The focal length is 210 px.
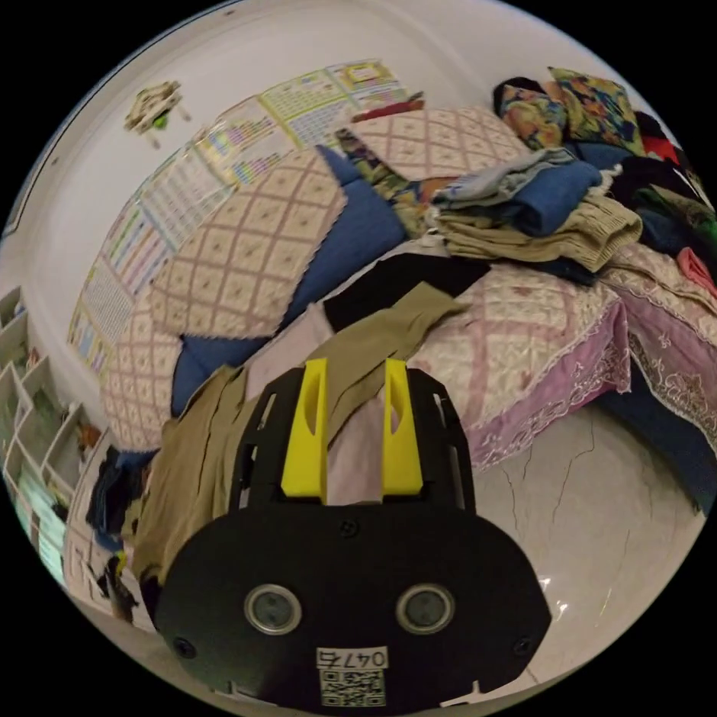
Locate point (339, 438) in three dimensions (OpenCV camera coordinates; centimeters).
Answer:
(-3.5, 14.8, 37.9)

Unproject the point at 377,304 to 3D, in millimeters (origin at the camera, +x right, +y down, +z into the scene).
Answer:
(57, -165, 644)

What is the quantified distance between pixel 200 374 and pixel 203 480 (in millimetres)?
788

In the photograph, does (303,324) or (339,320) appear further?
(303,324)

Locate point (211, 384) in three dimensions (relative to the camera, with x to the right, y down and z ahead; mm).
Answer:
(-799, 134, 1003)

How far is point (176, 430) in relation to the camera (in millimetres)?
913

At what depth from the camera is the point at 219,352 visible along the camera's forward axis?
1.00 metres

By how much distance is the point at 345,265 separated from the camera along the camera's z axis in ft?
3.17

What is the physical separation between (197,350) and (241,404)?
614mm

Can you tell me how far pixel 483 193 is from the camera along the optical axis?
318 millimetres

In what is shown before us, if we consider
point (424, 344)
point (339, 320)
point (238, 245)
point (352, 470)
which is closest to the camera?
point (352, 470)

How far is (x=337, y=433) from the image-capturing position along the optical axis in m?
0.38

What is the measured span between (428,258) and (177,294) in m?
1.29

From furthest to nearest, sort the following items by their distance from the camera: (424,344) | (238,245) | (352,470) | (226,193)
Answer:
(226,193)
(238,245)
(424,344)
(352,470)

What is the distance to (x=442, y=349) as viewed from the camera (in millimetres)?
405

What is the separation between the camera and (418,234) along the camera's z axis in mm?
991

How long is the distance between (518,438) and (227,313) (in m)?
1.23

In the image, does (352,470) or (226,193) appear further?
(226,193)

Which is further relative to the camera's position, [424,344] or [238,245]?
[238,245]

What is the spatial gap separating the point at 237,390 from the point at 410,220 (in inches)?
45.81

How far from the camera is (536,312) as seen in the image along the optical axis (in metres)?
0.34

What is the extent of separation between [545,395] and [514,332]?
0.15 m

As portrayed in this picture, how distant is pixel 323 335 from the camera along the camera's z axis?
672 millimetres
